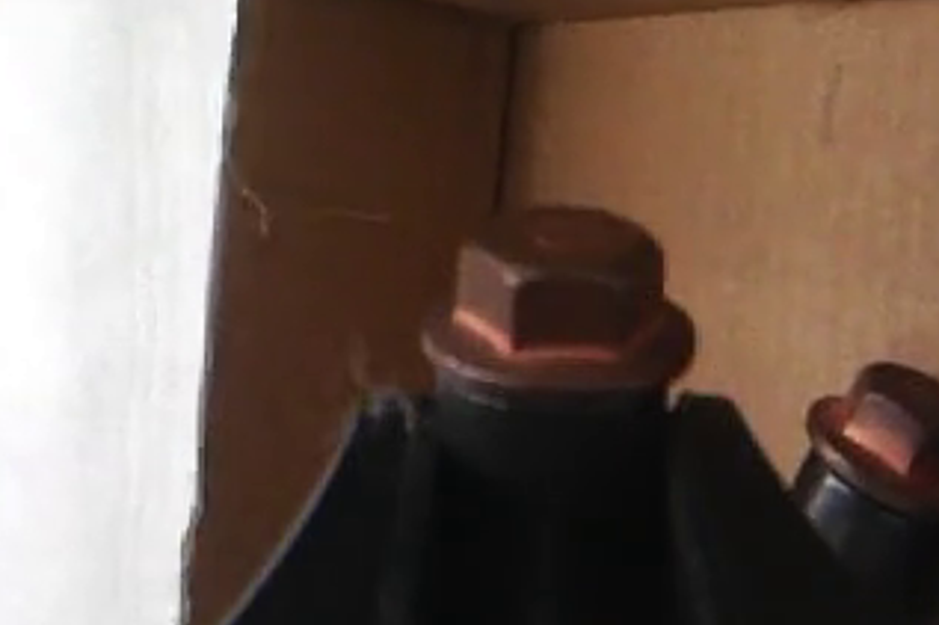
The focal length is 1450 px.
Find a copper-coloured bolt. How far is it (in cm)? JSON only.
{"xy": [564, 312], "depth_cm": 10.1}
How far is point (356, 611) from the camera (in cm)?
8.8
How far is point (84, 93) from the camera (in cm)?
29.9
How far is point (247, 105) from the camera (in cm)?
17.5
